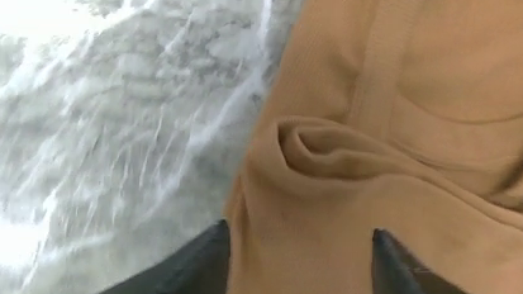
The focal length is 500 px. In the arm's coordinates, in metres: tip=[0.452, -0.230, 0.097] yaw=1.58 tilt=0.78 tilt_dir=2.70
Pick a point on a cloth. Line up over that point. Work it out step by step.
Cloth: at (452, 65)
Going straight down, the gripper lands at: (248, 196)
Gap right in the image ≈ 0.106 m
Gap up in the image ≈ 0.055 m
Image right, in the arm's axes = (cos(yaw), sin(yaw)) = (cos(1.58), sin(1.58)) = (-0.009, 1.000)
Image up, in the arm's axes = (-sin(yaw), cos(yaw)) = (-1.000, -0.009)
Move = gap right × image right + gap up × image up = 0.106 × (-0.009, 1.000) + 0.055 × (-1.000, -0.009) = (-0.056, 0.106) m
New position = tip + move = (0.452, -0.230) + (-0.056, 0.106) = (0.396, -0.124) m
Distance to move = √((-0.056)² + 0.106²) = 0.120 m
Already lined up (within 0.02 m)? 0.120 ≥ 0.02, so no
